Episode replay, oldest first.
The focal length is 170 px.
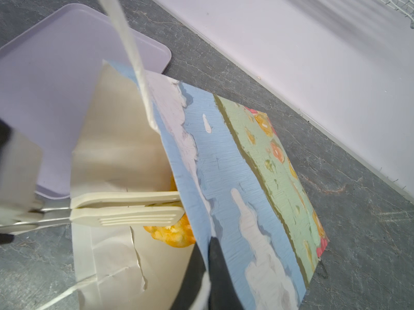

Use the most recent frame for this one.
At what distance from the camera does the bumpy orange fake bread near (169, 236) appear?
188 millimeters
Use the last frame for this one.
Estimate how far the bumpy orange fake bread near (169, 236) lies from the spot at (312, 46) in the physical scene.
467 millimeters
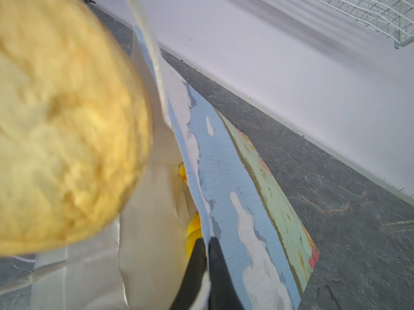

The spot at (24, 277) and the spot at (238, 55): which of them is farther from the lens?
the spot at (238, 55)
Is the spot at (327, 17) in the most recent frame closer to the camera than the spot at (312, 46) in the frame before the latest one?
yes
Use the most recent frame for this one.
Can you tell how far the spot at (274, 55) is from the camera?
394 millimeters
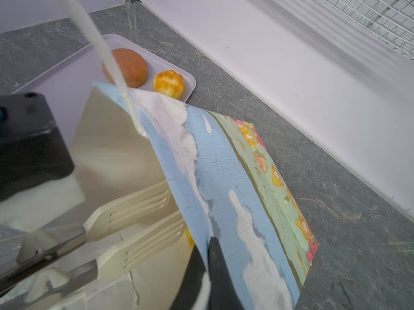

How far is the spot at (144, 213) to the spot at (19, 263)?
95 millimeters
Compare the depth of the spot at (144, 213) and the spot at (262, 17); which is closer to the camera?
the spot at (144, 213)
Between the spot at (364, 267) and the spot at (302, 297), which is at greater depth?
the spot at (364, 267)
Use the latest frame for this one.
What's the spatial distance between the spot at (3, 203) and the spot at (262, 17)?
545 millimeters
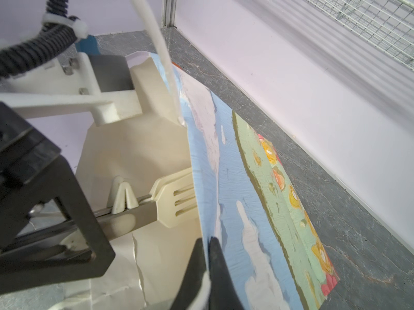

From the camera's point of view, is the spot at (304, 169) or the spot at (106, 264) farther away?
the spot at (304, 169)
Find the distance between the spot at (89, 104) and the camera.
95 millimeters
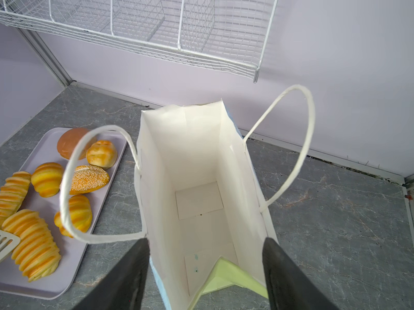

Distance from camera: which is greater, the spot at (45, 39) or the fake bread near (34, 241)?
the spot at (45, 39)
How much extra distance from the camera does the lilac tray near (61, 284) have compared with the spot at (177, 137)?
69 millimeters
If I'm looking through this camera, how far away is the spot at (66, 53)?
588 millimeters
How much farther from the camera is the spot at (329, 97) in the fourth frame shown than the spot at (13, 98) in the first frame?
122 millimeters
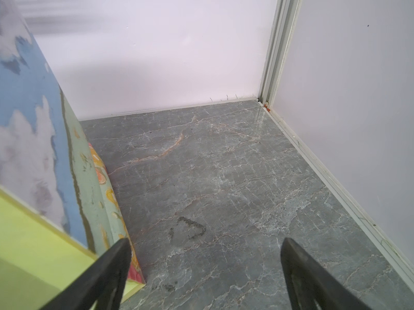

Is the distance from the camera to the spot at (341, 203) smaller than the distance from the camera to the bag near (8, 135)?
no
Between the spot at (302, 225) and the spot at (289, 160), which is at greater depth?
the spot at (289, 160)
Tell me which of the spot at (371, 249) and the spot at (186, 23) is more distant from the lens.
the spot at (186, 23)
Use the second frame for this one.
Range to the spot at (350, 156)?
463 millimeters
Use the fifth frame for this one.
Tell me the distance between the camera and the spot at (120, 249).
388 millimeters
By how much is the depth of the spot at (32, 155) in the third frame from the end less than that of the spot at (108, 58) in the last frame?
300 millimeters
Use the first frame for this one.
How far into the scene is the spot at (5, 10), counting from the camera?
362 millimeters
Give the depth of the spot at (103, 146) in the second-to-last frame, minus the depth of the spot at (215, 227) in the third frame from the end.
389 millimeters
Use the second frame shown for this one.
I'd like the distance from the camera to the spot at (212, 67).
487 millimeters
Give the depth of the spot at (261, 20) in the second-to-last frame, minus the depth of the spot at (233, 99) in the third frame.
-170 millimeters
